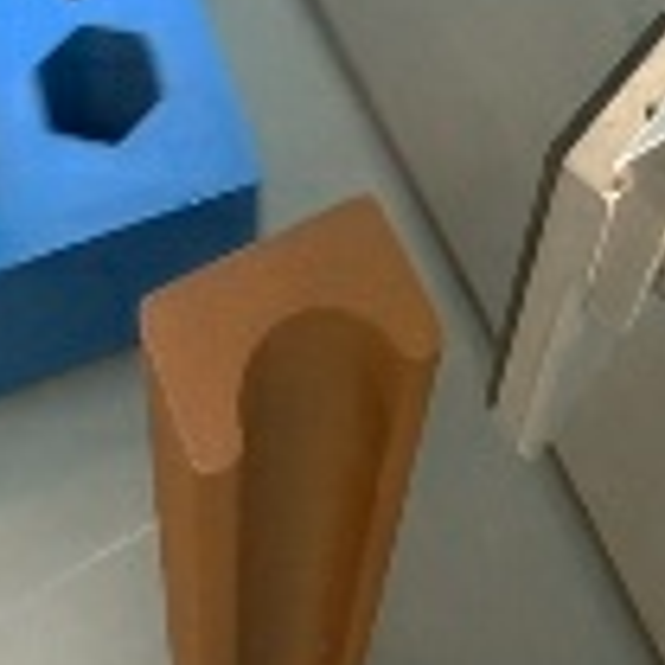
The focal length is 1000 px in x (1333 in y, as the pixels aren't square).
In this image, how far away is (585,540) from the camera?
1.076 feet

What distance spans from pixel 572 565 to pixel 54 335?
0.17 meters

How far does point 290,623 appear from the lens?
0.871 feet

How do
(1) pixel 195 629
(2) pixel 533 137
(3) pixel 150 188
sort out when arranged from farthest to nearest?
(2) pixel 533 137 > (3) pixel 150 188 > (1) pixel 195 629

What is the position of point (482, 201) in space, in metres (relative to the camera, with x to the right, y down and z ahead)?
(0.052, -0.034, 0.356)

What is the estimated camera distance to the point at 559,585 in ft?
1.05

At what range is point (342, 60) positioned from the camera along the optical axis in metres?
0.41

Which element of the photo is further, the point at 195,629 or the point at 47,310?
the point at 47,310

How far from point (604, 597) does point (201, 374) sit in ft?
0.64

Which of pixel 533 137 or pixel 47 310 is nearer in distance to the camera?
pixel 47 310

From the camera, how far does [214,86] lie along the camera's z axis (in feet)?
1.08

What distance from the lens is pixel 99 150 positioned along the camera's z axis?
314 mm

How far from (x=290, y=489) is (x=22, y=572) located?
129 millimetres

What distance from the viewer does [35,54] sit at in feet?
1.08

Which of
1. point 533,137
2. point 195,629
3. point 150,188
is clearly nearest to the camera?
point 195,629

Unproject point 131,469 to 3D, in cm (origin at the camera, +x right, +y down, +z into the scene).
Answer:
(-6.6, 3.4, 32.3)

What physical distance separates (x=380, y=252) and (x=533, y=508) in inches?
6.69

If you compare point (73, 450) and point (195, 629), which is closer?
point (195, 629)

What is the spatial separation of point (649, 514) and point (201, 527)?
0.603 feet

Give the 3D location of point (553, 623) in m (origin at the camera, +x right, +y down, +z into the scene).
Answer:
(0.067, 0.068, 0.315)

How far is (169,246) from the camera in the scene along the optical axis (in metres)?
0.32

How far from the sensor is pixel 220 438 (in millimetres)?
161

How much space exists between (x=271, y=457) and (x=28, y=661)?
13.4cm
